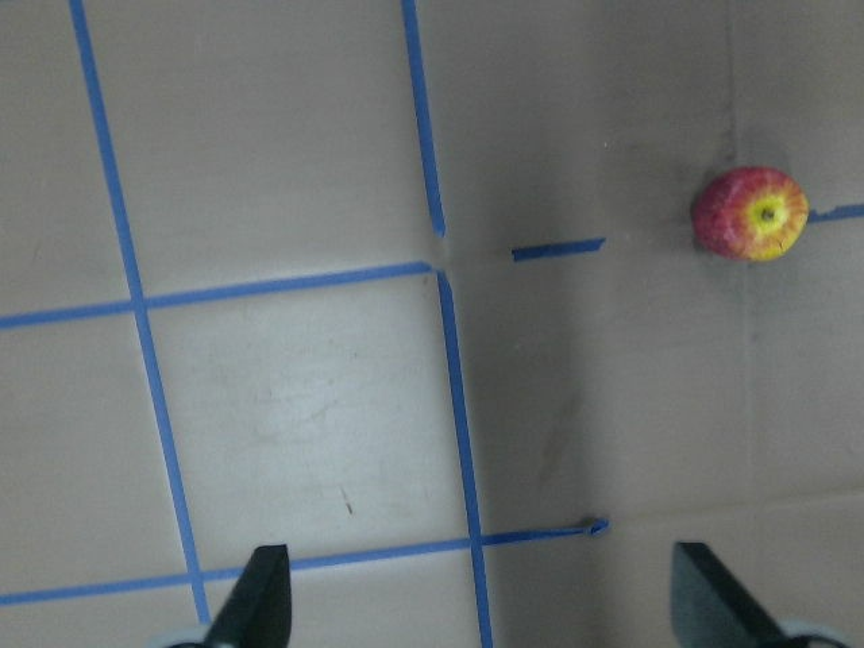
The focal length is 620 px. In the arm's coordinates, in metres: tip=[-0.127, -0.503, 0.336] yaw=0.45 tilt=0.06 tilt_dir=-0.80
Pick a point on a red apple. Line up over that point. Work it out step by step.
Red apple: at (751, 212)
Going straight down, the gripper lands at: (442, 328)
Error right in the picture ≈ 0.213 m
Error up in the picture ≈ 0.088 m
Picture right, in the arm's axes = (cos(yaw), sin(yaw)) = (cos(0.45), sin(0.45)) = (0.900, 0.435)
Picture up, in the arm's axes = (-sin(yaw), cos(yaw)) = (-0.435, 0.900)
Move = error right * picture right + error up * picture up = 0.213 * (0.900, 0.435) + 0.088 * (-0.435, 0.900) = (0.153, 0.172) m
Target = tip + move = (-0.127, -0.503) + (0.153, 0.172) = (0.026, -0.331) m
Distance to move = sqrt(0.153^2 + 0.172^2) = 0.230 m
Already lined up (within 0.02 m)? 0.230 >= 0.02, so no
